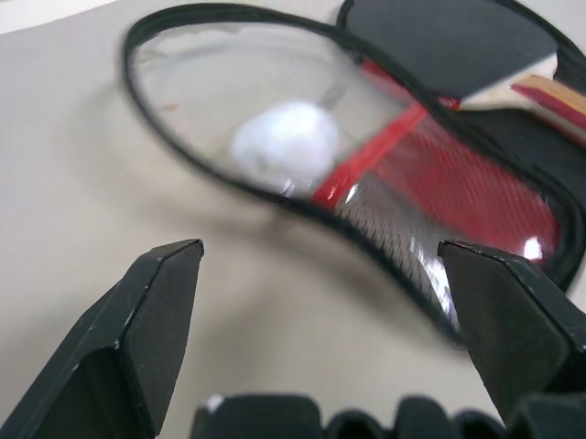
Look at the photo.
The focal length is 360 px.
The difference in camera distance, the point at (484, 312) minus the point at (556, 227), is -9.8 centimeters.
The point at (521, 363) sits 6.8 centimeters from the camera.
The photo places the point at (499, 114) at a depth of 24.4 centimeters.
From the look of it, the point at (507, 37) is 29.4 centimeters from the camera.
